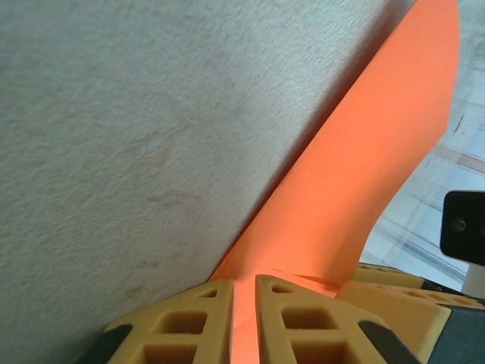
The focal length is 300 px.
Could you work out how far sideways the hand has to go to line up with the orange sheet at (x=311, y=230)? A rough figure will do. right by 0.03 meters
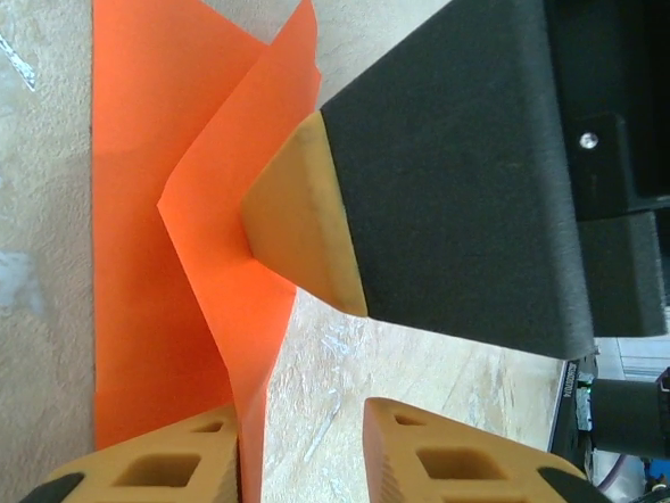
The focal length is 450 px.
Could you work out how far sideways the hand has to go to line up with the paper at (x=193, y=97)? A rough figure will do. left by 0.03 meters
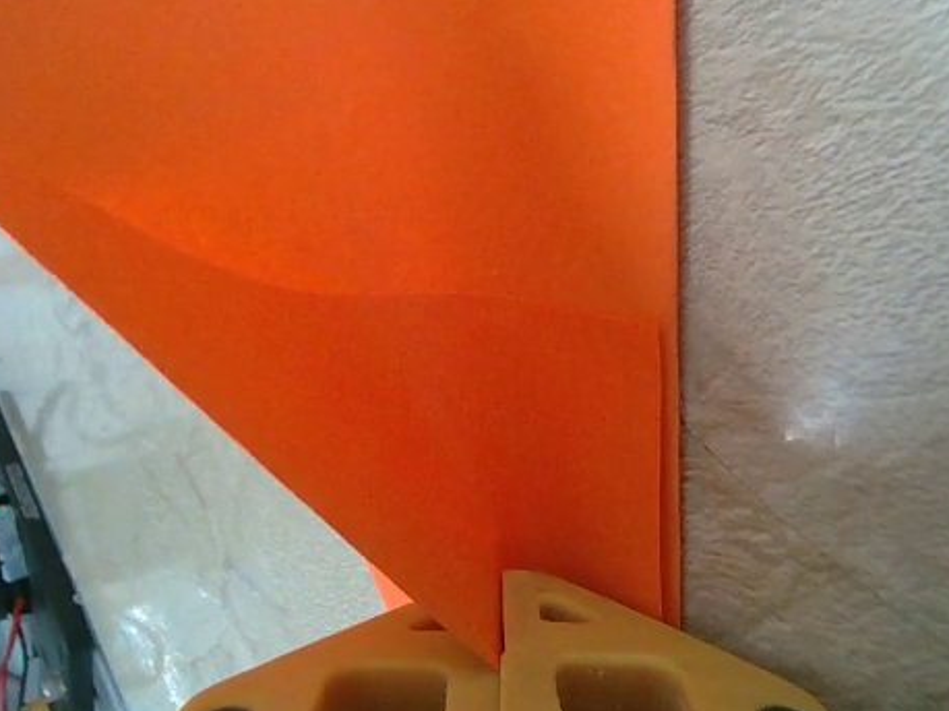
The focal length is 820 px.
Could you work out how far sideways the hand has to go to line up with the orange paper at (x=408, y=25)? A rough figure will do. left by 0.01 meters
